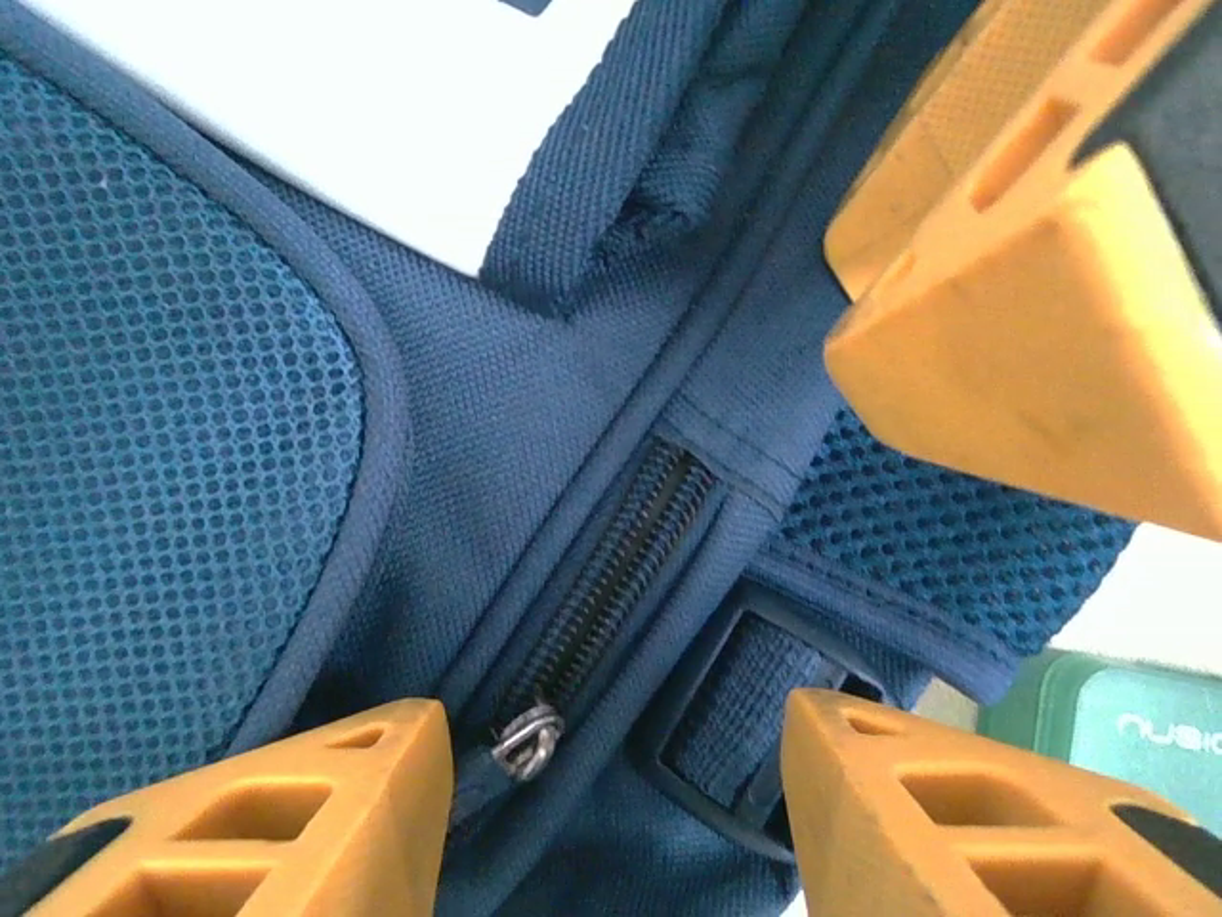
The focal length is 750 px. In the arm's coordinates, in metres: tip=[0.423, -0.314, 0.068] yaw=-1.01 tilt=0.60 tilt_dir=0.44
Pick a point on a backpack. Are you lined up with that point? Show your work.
Backpack: at (554, 486)
Spot straight below the gripper: (614, 719)
Error right in the picture: about -0.009 m
Error up in the picture: about 0.031 m
Picture right, in the arm's axes = (cos(yaw), sin(yaw)) = (cos(-1.01), sin(-1.01)) = (0.532, -0.847)
Picture up, in the arm's axes = (-sin(yaw), cos(yaw)) = (0.847, 0.532)
Move = error right * picture right + error up * picture up = -0.009 * (0.532, -0.847) + 0.031 * (0.847, 0.532) = (0.021, 0.024) m
Target = tip + move = (0.423, -0.314) + (0.021, 0.024) = (0.444, -0.290) m
Distance to move = sqrt(0.021^2 + 0.024^2) = 0.032 m
Lined up (within 0.02 m)? 0.032 >= 0.02, so no
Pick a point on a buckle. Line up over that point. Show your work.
Buckle: at (753, 822)
Spot straight below the gripper: (614, 719)
Error right in the picture: about 0.018 m
Error up in the picture: about -0.014 m
Picture right, in the arm's axes = (cos(yaw), sin(yaw)) = (cos(-1.01), sin(-1.01)) = (0.532, -0.847)
Picture up, in the arm's axes = (-sin(yaw), cos(yaw)) = (0.847, 0.532)
Move = error right * picture right + error up * picture up = 0.018 * (0.532, -0.847) + (-0.014) * (0.847, 0.532) = (-0.002, -0.023) m
Target = tip + move = (0.423, -0.314) + (-0.002, -0.023) = (0.421, -0.337) m
Distance to move = sqrt((-0.002)^2 + (-0.023)^2) = 0.023 m
Lined up before the move (within 0.02 m)? 0.023 >= 0.02, so no
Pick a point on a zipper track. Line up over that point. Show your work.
Zipper track: at (669, 491)
Spot straight below the gripper: (614, 719)
Error right in the picture: about 0.007 m
Error up in the picture: about 0.031 m
Picture right, in the arm's axes = (cos(yaw), sin(yaw)) = (cos(-1.01), sin(-1.01)) = (0.532, -0.847)
Picture up, in the arm's axes = (-sin(yaw), cos(yaw)) = (0.847, 0.532)
Move = error right * picture right + error up * picture up = 0.007 * (0.532, -0.847) + 0.031 * (0.847, 0.532) = (0.030, 0.011) m
Target = tip + move = (0.423, -0.314) + (0.030, 0.011) = (0.453, -0.303) m
Distance to move = sqrt(0.030^2 + 0.011^2) = 0.032 m
Lined up before the move (within 0.02 m)? 0.032 >= 0.02, so no
